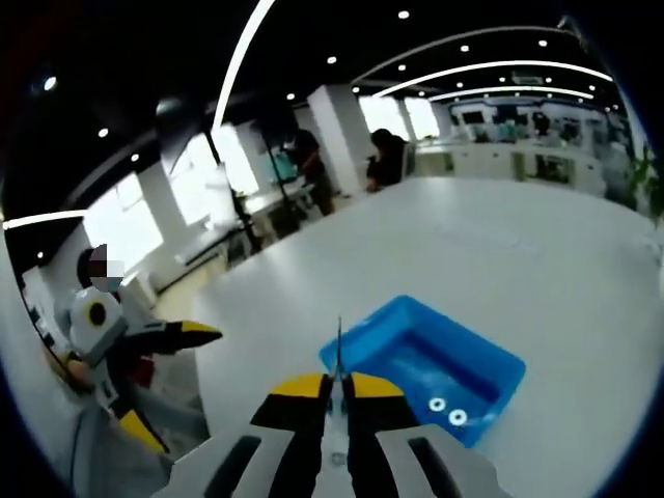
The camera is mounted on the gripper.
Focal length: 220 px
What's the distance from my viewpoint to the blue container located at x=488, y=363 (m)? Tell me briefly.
From the lens, the blue container located at x=488, y=363 is about 0.15 m away.
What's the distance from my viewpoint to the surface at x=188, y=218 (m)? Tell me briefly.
From the lens, the surface at x=188, y=218 is about 3.28 m away.
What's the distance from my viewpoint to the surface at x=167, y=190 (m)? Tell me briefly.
From the lens, the surface at x=167, y=190 is about 2.91 m away.
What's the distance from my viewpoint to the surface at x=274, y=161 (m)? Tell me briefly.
From the lens, the surface at x=274, y=161 is about 1.67 m away.
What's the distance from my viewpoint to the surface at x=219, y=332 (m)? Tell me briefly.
From the lens, the surface at x=219, y=332 is about 0.21 m away.
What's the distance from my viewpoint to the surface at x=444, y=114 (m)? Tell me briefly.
From the lens, the surface at x=444, y=114 is about 4.24 m away.
